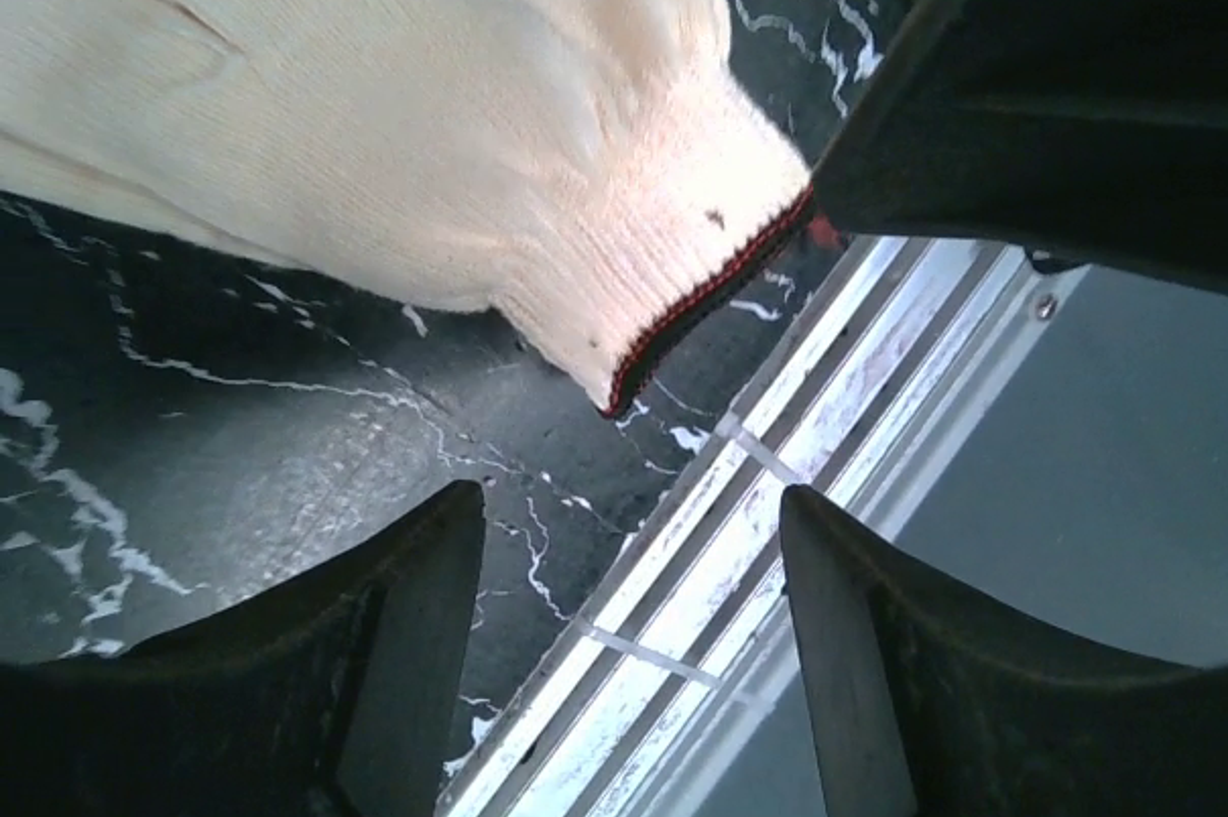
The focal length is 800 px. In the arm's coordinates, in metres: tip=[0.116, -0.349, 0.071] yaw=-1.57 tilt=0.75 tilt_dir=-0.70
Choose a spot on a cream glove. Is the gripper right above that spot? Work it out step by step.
Cream glove: pixel (436, 106)
Where the gripper would land: (511, 410)
Gap right in the image ≈ -0.023 m
Gap up in the image ≈ 0.070 m
Image right, in the arm's axes = (cos(yaw), sin(yaw)) = (cos(-1.57), sin(-1.57)) = (0.001, -1.000)
Image up, in the arm's axes = (-sin(yaw), cos(yaw)) = (1.000, 0.001)
Move = gap right · image right + gap up · image up = -0.023 · (0.001, -1.000) + 0.070 · (1.000, 0.001) = (0.070, 0.023) m
Target = tip + move = (0.116, -0.349) + (0.070, 0.023) = (0.186, -0.326) m
Length of the move = √(0.070² + 0.023²) = 0.074 m
Lined up (within 0.02 m)? 0.074 ≥ 0.02, so no
